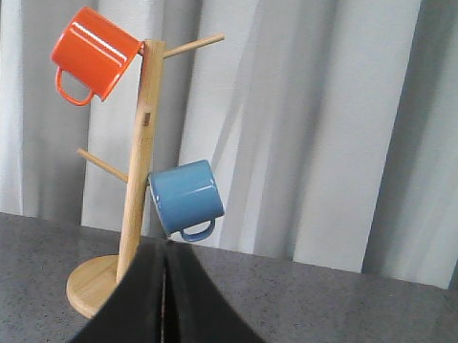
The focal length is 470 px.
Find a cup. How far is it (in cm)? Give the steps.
Position in the image: (184, 191)
Edge pixels: (157, 211), (218, 193)
Apparent size = √((218 - 157)² + (211 - 193)²) = 64 px
Real size ≈ 6.7 cm
Distance from the camera = focal length · real size / apparent size = 470 · 6.7 / 64 = 49.2 cm
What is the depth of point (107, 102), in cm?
65.0
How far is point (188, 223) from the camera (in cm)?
50.4
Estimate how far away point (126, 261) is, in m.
0.541
